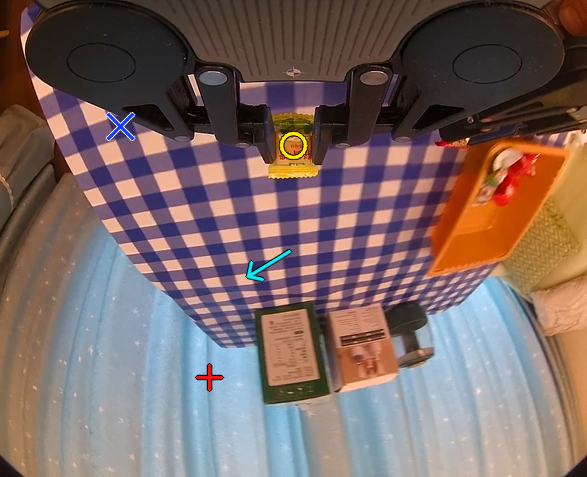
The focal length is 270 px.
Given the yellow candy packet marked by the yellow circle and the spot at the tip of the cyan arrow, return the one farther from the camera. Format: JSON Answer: {"answer": "spot at the tip of the cyan arrow"}
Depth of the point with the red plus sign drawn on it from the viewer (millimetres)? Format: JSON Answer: {"answer_mm": 686}
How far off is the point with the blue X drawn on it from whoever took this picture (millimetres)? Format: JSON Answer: {"answer_mm": 236}
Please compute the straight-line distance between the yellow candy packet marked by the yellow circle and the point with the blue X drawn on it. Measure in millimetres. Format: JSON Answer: {"answer_mm": 218}
